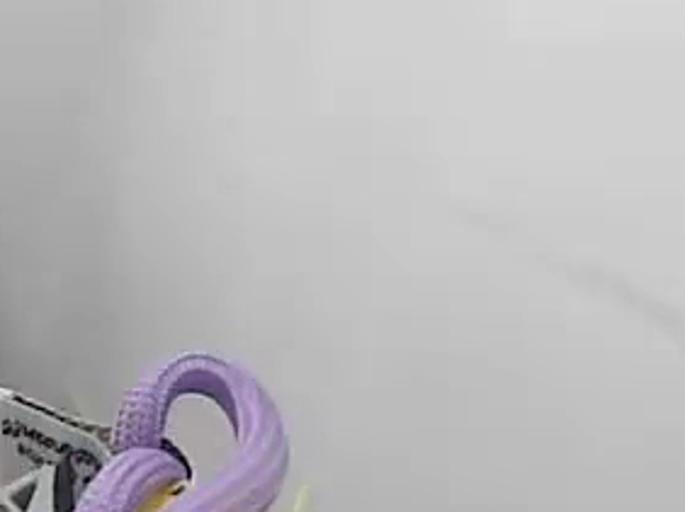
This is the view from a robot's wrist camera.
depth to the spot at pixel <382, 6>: 49.9 in
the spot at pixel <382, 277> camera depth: 47.2 in
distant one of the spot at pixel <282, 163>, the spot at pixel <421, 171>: the spot at pixel <282, 163>
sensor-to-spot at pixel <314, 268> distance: 51.3 in
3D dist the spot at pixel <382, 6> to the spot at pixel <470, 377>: 17.7 in
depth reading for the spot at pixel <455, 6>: 46.1 in
